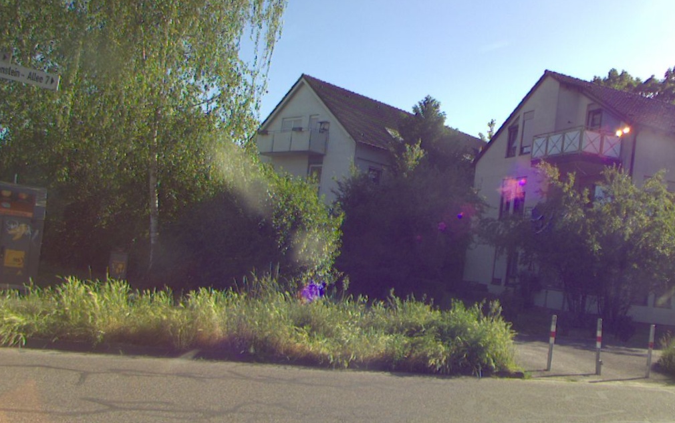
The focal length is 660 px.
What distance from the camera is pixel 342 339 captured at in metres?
10.0

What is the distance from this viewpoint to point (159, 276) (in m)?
13.9

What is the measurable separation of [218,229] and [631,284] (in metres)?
13.2

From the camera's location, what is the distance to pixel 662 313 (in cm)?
2369

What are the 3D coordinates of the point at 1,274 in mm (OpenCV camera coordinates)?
(-5521, 1012, 11311)

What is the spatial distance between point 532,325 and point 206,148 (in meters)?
11.2

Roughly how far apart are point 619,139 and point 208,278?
16.6 metres

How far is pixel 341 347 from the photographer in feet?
31.2

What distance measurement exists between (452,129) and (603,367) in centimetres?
2364

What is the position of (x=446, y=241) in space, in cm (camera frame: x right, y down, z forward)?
(323, 86, 1925)

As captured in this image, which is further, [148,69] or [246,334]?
[148,69]

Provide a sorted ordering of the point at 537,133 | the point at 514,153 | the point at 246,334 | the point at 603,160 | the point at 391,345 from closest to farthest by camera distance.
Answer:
the point at 246,334 → the point at 391,345 → the point at 603,160 → the point at 537,133 → the point at 514,153

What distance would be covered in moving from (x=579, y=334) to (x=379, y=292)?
6.20m

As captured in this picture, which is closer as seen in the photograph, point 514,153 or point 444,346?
point 444,346

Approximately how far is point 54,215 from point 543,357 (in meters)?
11.7

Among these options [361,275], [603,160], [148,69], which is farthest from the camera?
[603,160]

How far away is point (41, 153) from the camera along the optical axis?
16.3m

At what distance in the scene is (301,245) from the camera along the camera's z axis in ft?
45.6

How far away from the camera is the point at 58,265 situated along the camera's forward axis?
55.2 feet

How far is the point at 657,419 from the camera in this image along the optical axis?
7836 mm

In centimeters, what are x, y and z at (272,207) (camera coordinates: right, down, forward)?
(-133, -8, 1379)

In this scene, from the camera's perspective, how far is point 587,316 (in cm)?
2013

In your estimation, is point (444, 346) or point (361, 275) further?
point (361, 275)
